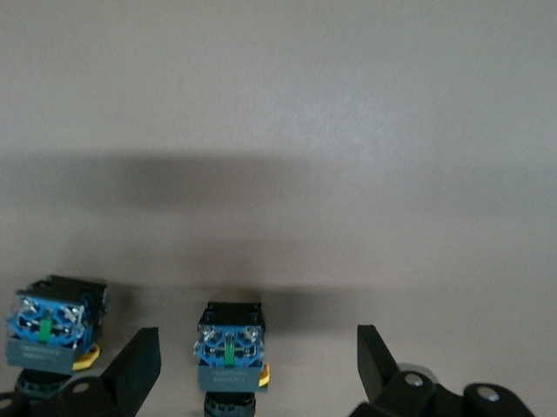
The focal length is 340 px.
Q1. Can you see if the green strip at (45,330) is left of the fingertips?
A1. yes

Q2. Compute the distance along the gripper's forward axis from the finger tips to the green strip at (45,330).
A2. 0.7cm

